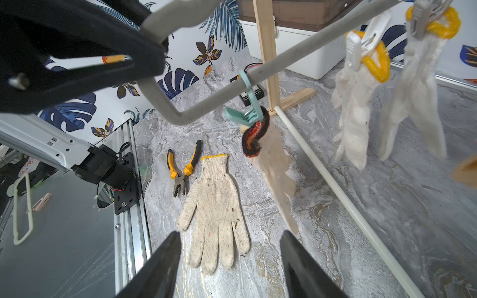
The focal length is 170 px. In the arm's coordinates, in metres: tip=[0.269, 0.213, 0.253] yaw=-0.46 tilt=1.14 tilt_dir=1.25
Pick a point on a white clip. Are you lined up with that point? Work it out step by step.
White clip: at (360, 48)
Going straight down, the gripper lands at: (274, 269)
Error right in the picture ≈ 0.158 m
Error up in the picture ≈ 0.204 m
Picture right, in the arm's axes = (cos(yaw), sin(yaw)) = (cos(-0.46), sin(-0.46)) = (0.896, -0.444)
Picture up, in the arm's axes = (-sin(yaw), cos(yaw)) = (0.444, 0.896)
Move = error right · picture right + error up · picture up = 0.158 · (0.896, -0.444) + 0.204 · (0.444, 0.896) = (0.232, 0.113) m
Target = tip + move = (0.269, 0.213) + (0.232, 0.113) = (0.501, 0.326) m
Distance to move = √(0.232² + 0.113²) = 0.258 m
Lined up (within 0.02 m)? 0.258 ≥ 0.02, so no
